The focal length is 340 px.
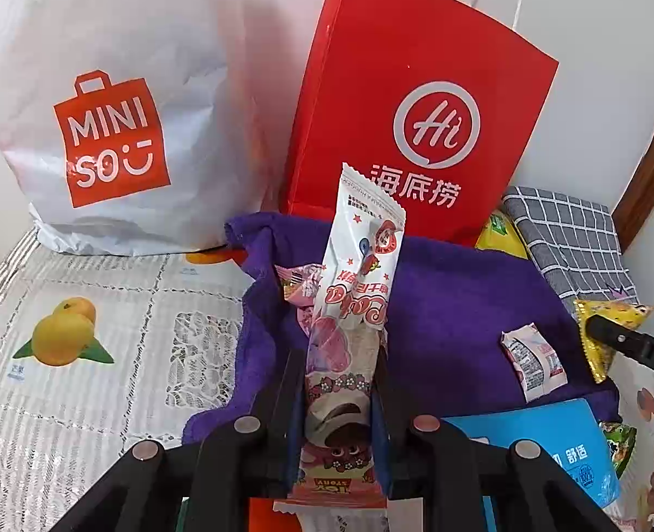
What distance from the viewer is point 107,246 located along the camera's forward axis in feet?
0.840

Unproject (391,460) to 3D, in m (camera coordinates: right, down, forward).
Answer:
(0.015, 0.046, 0.068)

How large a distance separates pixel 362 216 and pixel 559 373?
0.280 metres

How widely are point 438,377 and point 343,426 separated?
0.174 m

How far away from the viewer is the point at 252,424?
76 mm

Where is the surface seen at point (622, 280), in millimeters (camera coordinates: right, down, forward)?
(542, 23, 439)

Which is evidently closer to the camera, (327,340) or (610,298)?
(327,340)

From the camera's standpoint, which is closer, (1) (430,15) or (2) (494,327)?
(1) (430,15)

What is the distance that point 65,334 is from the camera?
0.613ft

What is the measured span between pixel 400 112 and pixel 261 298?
186 millimetres

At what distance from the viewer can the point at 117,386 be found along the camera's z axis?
0.174m

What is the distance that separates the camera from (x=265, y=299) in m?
0.211

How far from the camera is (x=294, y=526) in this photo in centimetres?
13.9

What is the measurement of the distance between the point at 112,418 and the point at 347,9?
1.039 ft

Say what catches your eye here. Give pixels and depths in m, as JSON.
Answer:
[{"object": "long pink-and-white strawberry snack packet", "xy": [359, 267], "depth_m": 0.110}, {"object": "blue pack", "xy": [558, 442], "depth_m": 0.146}, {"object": "small white-and-red packet", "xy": [534, 363], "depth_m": 0.255}, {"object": "purple towel", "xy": [455, 294], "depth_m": 0.331}, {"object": "red paper Haidilao bag", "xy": [422, 114], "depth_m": 0.257}, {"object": "pink packet", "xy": [299, 281], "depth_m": 0.229}]

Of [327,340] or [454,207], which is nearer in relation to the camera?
[327,340]

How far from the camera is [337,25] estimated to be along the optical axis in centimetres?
20.2

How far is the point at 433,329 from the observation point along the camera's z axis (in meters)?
0.284
